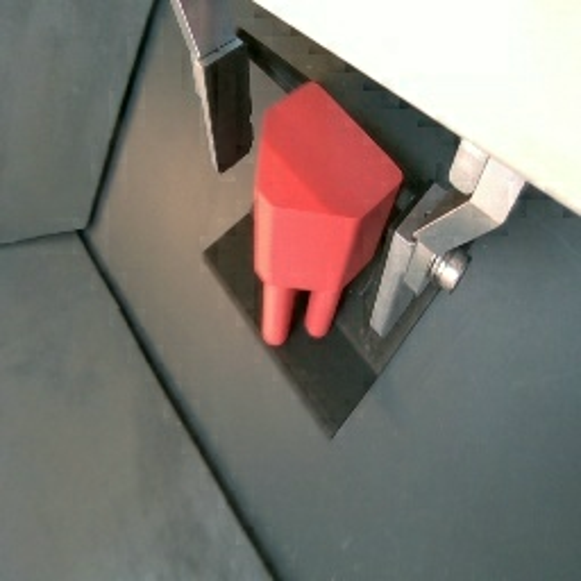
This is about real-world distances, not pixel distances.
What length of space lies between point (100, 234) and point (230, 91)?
0.870 ft

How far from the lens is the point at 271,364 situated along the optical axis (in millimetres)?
258

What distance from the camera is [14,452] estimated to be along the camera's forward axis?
293mm

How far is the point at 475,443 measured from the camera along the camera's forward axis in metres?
0.191

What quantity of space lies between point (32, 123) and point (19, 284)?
0.392ft

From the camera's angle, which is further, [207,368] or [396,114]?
[207,368]

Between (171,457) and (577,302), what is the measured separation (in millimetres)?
282

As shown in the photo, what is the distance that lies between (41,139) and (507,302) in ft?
1.236

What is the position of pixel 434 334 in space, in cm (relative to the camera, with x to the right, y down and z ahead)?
(8.4, 1.9, 19.8)

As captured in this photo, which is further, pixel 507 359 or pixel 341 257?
pixel 507 359

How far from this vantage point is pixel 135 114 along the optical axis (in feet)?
1.022

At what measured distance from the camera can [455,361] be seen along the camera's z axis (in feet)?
0.633

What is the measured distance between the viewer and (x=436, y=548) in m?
0.207

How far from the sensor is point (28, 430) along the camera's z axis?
299mm

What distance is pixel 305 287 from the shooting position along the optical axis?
15.6 centimetres

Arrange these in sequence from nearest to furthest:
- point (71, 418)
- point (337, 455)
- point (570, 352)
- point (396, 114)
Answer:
1. point (570, 352)
2. point (396, 114)
3. point (337, 455)
4. point (71, 418)

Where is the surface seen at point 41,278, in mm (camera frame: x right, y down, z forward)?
(-241, -9, 350)

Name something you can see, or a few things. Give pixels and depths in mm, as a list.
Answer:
- fixture (307,366): 209 mm
